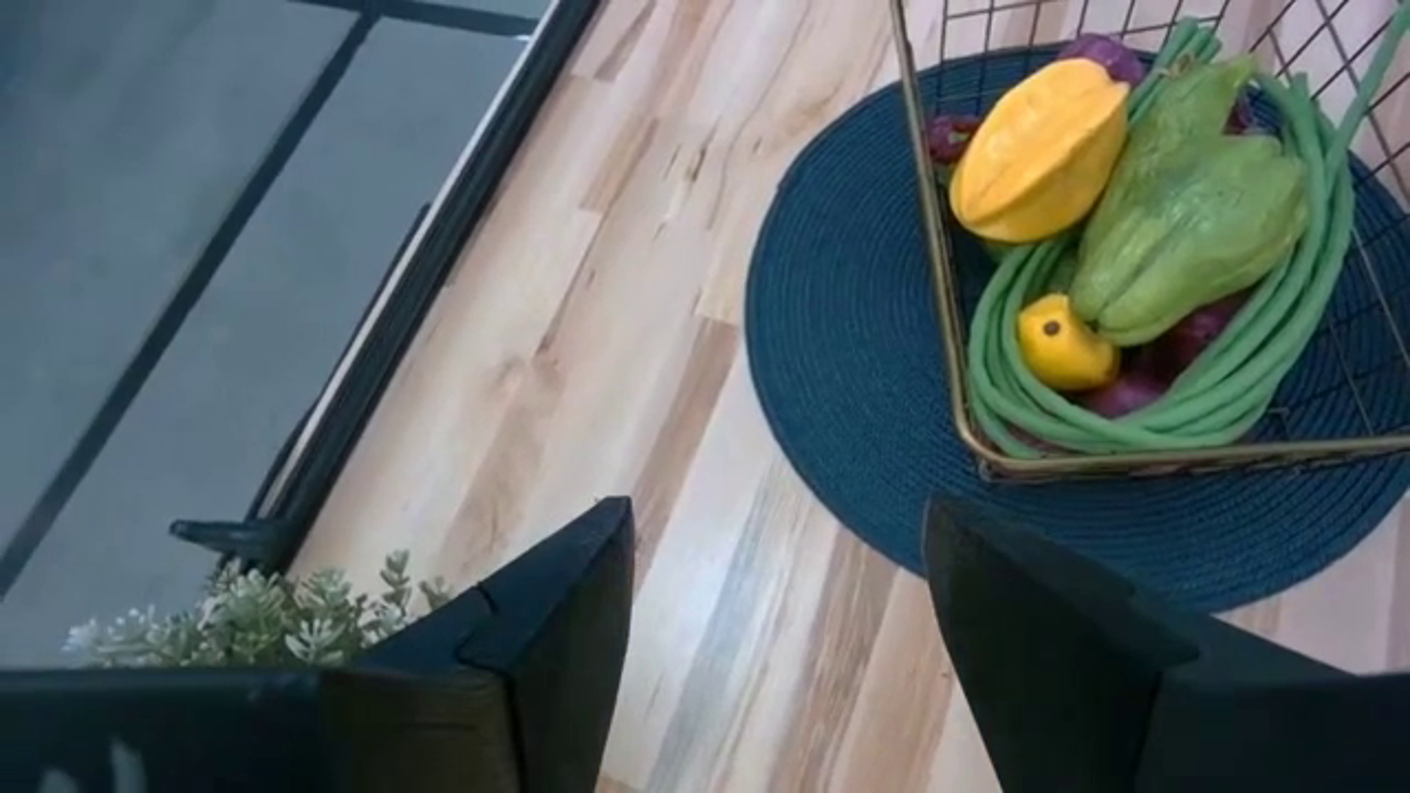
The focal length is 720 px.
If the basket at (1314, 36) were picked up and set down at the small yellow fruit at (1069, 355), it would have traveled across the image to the left.
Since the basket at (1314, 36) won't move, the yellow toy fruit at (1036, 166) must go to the right in the image to meet it.
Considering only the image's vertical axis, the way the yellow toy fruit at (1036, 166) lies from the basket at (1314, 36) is down.
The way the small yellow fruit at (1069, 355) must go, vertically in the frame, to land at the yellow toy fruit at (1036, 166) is up.
